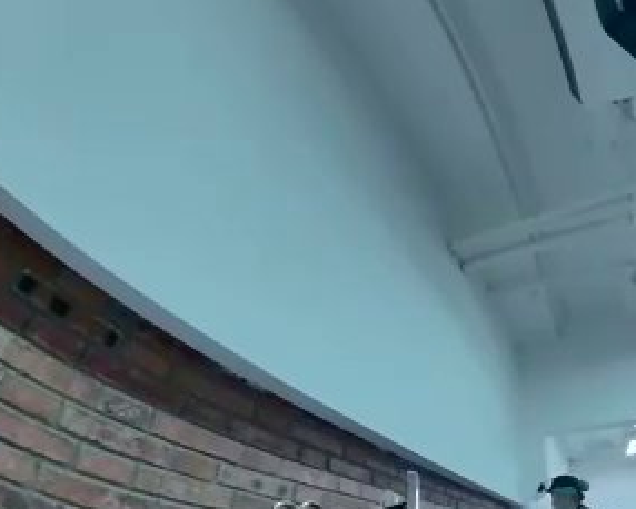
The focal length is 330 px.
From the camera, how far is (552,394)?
250.9cm

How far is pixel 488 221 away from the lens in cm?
229.9

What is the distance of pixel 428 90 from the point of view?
6.150 ft

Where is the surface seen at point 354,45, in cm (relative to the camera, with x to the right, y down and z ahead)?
(14.1, -116.4, 184.1)

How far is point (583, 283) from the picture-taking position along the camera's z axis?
252.5cm

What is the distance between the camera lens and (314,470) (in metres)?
0.884

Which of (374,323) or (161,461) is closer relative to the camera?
(161,461)

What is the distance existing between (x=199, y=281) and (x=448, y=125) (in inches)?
71.26

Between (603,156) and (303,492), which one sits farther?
(603,156)

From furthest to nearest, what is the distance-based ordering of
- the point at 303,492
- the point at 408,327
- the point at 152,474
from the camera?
the point at 408,327 → the point at 303,492 → the point at 152,474

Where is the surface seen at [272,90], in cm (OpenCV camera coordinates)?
(-16.4, -54.0, 114.8)

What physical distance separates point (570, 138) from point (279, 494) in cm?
249.4

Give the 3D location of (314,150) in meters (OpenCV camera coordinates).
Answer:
(-0.019, -0.365, 1.232)

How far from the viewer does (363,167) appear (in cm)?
147.8

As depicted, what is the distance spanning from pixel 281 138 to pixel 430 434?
4.047 ft

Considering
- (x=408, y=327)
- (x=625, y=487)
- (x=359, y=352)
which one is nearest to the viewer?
(x=359, y=352)

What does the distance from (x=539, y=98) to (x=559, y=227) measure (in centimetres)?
81.6

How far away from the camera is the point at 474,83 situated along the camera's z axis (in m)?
1.711

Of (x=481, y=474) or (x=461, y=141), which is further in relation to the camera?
(x=461, y=141)

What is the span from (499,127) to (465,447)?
1907mm

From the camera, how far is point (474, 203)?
224.5cm

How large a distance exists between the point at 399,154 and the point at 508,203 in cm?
91.6

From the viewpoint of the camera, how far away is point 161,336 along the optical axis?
755mm
